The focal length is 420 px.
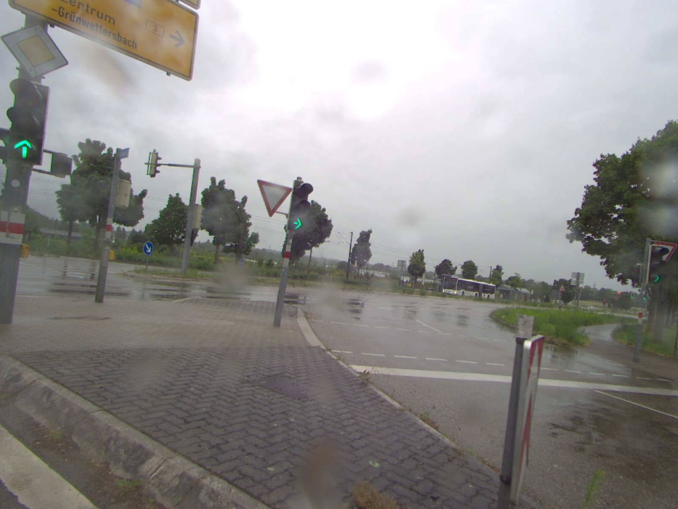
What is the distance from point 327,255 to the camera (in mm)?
9738

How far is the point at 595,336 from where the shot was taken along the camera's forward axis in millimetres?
20006

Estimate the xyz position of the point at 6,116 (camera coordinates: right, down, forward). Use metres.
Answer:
(-4.80, -1.91, 6.45)

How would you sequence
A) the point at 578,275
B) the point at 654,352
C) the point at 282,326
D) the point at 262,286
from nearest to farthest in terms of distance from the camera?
the point at 282,326
the point at 654,352
the point at 262,286
the point at 578,275

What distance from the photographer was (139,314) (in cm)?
905

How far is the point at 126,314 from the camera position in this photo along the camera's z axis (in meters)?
8.89

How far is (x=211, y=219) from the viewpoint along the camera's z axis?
141 ft

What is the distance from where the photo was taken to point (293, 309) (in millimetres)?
13000

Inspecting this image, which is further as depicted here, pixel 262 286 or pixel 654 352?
pixel 262 286

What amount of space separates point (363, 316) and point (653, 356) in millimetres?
10359

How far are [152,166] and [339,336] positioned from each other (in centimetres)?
1887

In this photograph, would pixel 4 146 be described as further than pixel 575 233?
No

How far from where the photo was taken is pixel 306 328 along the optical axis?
33.4 feet

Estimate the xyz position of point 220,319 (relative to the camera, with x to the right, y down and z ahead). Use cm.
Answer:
(-267, 142, 969)

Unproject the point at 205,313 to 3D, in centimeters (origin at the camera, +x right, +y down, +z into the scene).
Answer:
(-323, 138, 1036)

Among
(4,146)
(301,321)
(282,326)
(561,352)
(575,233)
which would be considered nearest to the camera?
(4,146)

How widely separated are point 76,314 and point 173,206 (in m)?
52.3

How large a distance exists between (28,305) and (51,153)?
10.7ft

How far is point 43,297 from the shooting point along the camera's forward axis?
10.1 metres

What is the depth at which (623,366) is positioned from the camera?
11.3m

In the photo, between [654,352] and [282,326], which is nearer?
[282,326]

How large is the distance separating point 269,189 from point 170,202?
5257cm

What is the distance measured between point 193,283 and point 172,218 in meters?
41.1
